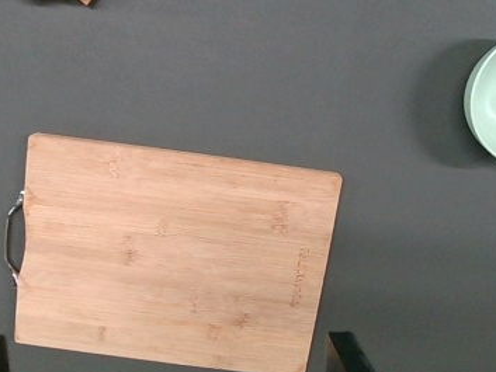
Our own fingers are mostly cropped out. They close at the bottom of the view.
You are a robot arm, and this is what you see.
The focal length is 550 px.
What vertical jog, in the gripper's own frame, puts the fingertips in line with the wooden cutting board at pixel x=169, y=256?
7.4 cm down
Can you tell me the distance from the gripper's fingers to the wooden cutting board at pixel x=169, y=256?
42.4 cm
